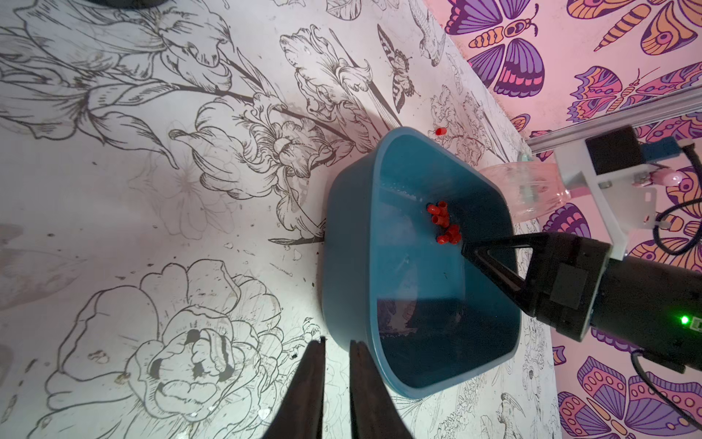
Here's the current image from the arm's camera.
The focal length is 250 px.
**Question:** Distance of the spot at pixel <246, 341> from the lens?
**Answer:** 15.2 centimetres.

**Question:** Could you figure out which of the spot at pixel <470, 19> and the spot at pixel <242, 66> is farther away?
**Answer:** The spot at pixel <470, 19>.

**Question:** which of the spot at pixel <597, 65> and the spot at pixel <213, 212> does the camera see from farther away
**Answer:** The spot at pixel <597, 65>.

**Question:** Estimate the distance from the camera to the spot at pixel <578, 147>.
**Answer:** 19.3 centimetres.

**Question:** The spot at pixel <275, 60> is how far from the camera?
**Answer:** 19.3 centimetres.

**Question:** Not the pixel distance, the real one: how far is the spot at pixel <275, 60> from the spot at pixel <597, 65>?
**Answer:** 64.1 centimetres.

